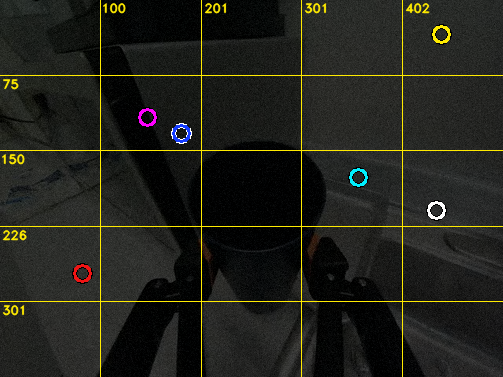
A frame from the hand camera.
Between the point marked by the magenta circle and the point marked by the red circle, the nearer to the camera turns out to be the point marked by the magenta circle.
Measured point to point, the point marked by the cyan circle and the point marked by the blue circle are 0.438 meters apart.
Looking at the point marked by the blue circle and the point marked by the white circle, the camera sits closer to the point marked by the blue circle.
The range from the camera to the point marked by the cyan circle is 0.479 meters.
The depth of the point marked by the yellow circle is 0.294 meters.
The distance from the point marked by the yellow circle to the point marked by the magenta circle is 0.469 meters.
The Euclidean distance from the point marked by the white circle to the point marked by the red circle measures 0.749 meters.
